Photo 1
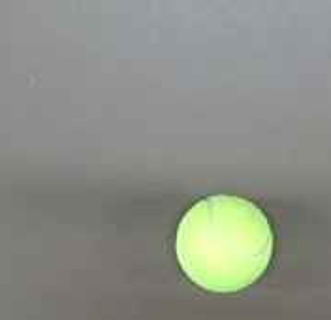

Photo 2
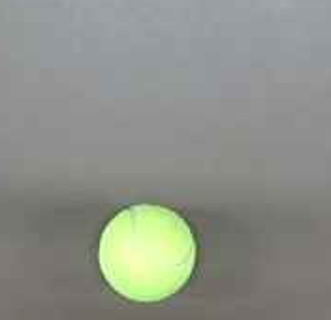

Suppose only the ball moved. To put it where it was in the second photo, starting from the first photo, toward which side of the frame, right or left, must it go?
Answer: left
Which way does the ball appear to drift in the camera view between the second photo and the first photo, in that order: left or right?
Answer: right
